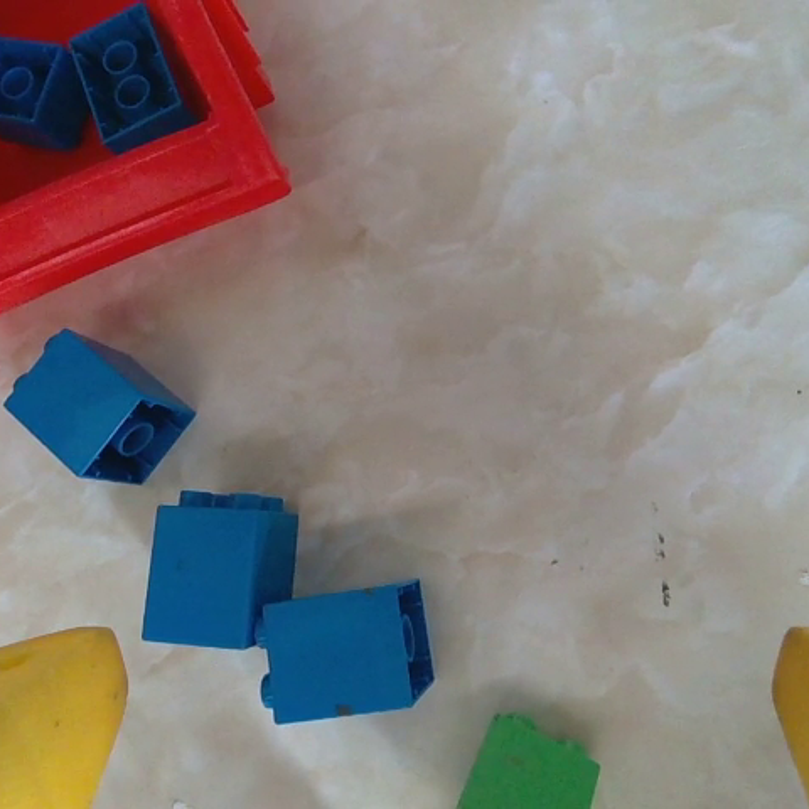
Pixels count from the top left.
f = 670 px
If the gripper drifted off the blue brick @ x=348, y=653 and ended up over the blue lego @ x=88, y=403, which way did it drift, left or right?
left
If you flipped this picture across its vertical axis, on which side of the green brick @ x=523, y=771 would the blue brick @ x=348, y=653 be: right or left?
right
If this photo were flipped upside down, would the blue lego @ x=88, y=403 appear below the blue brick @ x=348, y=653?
yes
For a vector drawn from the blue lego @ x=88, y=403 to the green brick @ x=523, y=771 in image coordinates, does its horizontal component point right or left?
right
